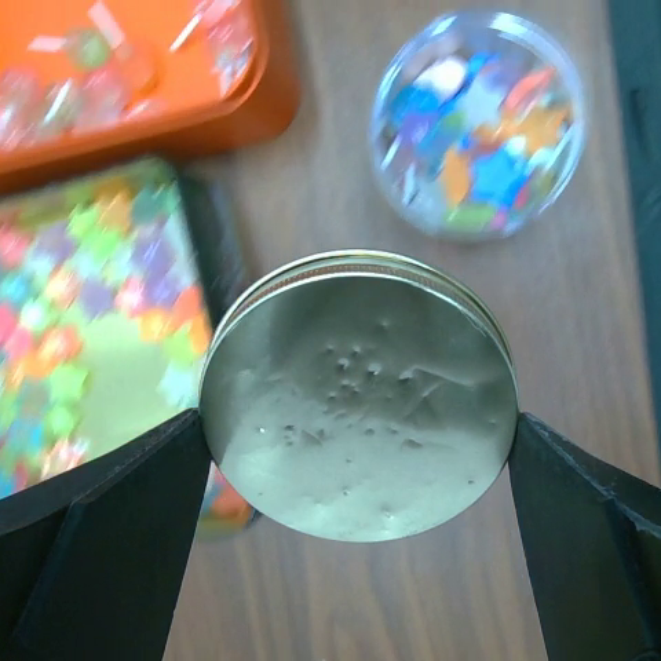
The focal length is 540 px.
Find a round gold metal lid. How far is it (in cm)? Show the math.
Pixel: (355, 393)
Edges: (200, 395), (515, 395)
Size in pixels = 515 − 200 = 315 px
Actual size ≈ 7.6 cm
Distance = focal length × actual size / size in pixels = 540 × 7.6 / 315 = 13.0 cm
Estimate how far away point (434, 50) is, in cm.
21.7
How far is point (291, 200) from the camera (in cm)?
27.3
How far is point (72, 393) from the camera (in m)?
0.29
